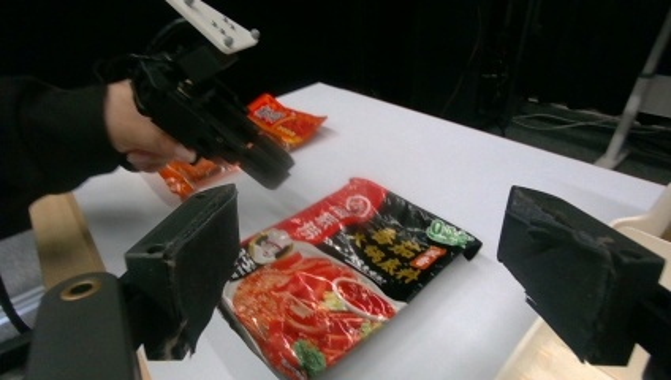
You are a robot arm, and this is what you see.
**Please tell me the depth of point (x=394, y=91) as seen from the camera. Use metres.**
1.667 metres.

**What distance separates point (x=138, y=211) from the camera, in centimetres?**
41.6 centimetres.

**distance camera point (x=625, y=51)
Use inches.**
66.2 inches.

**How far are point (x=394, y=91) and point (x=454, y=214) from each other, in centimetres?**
140.3 centimetres.

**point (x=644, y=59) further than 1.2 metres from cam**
Yes.

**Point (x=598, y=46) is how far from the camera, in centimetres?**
174.4 centimetres.

